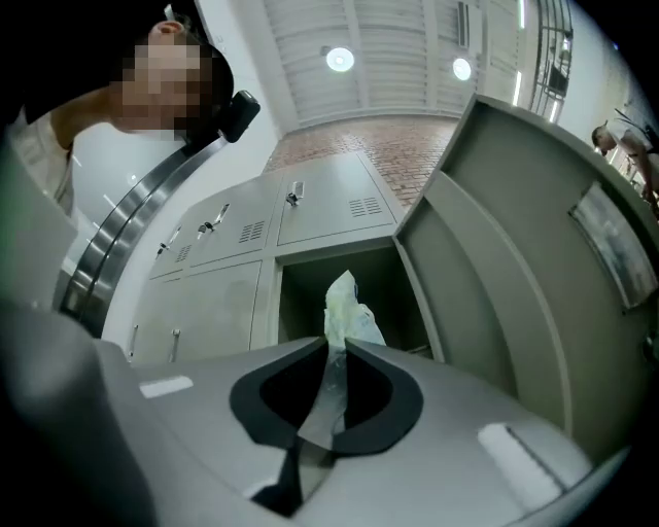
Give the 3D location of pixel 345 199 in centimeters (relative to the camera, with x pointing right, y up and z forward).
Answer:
(3.5, 15.4, 36.8)

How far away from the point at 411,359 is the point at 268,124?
352.6cm

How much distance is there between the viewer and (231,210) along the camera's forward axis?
467mm

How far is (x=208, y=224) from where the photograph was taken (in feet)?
1.324

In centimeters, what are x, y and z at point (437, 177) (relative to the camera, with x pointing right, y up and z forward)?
(13.9, 11.1, 16.7)

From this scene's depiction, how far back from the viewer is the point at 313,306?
44.3cm

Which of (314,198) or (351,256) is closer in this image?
(351,256)

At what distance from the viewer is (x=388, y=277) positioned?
0.368 metres

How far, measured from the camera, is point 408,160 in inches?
48.03

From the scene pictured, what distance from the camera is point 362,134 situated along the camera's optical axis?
6.097 feet

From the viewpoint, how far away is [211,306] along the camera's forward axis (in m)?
0.268

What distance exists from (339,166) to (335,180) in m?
0.100

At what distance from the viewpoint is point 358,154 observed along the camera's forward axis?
1.676 ft

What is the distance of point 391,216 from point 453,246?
0.167 metres

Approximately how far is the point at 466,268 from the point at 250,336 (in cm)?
31.7

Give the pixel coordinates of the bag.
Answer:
[345, 315]

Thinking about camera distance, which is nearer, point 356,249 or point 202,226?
point 356,249

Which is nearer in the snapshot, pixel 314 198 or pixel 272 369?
pixel 272 369
